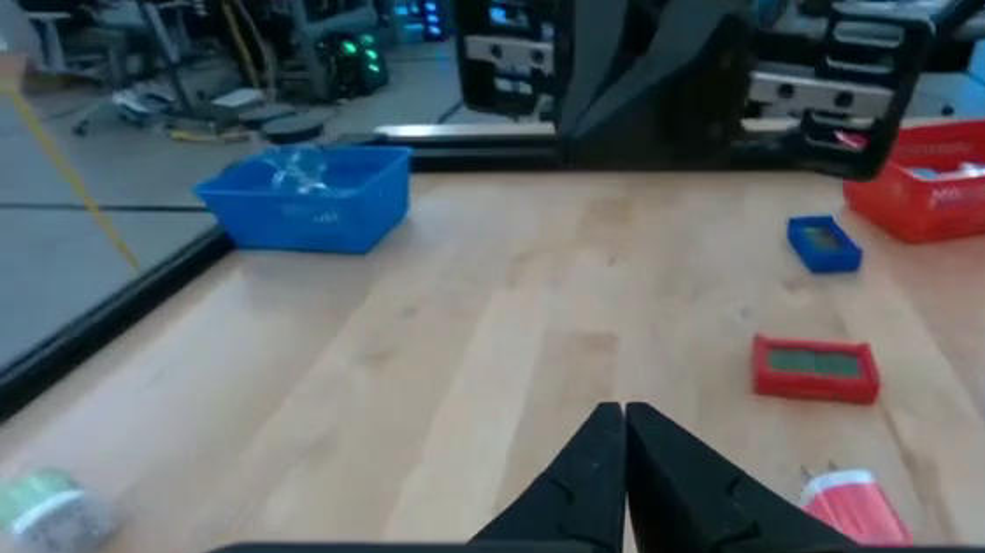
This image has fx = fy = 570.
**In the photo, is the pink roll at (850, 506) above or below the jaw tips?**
Below.

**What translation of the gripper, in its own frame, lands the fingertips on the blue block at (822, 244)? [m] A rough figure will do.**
Right: 0.18 m, down: 0.03 m, forward: 0.31 m.

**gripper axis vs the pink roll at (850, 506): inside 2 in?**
No.

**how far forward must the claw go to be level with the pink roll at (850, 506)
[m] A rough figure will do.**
0.08 m.

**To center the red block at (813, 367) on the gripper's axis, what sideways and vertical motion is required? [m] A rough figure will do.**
Right: 0.12 m, down: 0.07 m.

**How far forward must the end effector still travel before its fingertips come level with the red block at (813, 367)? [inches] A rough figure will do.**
7 in.

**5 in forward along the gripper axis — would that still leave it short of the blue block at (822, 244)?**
Yes.

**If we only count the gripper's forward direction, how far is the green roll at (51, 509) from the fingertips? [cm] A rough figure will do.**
10 cm.

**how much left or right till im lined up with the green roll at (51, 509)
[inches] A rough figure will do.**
Left: 9 in.

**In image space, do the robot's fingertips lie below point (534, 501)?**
No.

